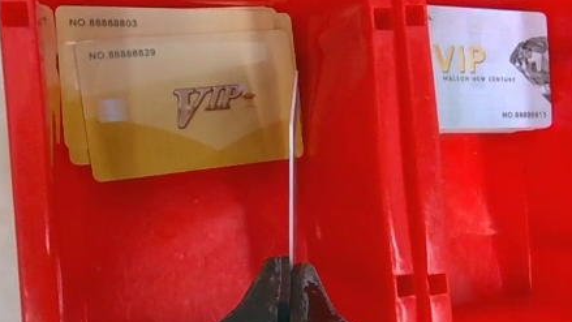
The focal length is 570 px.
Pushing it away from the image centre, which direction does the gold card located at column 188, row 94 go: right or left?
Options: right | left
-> left
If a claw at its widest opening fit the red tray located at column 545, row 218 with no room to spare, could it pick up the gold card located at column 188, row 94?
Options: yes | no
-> yes
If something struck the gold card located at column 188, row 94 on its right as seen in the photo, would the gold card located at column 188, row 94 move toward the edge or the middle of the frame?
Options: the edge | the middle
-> the edge
